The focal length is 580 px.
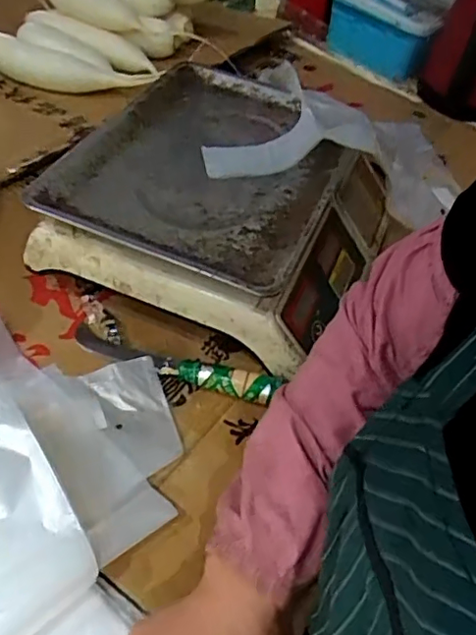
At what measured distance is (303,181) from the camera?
59.0cm

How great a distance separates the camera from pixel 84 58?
0.818m

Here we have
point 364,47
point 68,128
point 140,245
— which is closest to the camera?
point 140,245

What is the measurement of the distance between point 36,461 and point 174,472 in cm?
12.2

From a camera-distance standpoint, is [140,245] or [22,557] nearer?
[22,557]

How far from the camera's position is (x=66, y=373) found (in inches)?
20.40

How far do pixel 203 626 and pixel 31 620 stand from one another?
10.7cm

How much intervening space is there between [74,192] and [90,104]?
1.053 ft

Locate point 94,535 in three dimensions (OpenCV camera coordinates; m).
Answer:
(-0.101, 0.153, 0.409)

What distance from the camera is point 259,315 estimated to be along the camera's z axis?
488 mm

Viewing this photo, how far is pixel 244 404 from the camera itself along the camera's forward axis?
0.516 metres

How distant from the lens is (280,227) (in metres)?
0.539

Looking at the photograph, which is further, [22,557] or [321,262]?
[321,262]

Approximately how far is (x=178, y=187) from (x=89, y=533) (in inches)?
12.66

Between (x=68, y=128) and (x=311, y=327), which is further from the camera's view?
(x=68, y=128)

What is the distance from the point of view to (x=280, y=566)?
1.152 ft

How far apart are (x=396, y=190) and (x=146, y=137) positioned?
0.296 m

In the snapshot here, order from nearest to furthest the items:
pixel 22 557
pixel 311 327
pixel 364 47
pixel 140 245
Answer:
pixel 22 557 → pixel 140 245 → pixel 311 327 → pixel 364 47

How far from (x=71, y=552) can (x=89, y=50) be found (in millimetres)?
721

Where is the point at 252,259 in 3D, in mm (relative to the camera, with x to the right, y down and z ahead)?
(13, -50, 505)

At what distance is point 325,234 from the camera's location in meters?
0.576

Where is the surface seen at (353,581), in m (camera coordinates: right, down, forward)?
(0.053, 0.121, 0.265)

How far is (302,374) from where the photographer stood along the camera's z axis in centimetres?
42.3
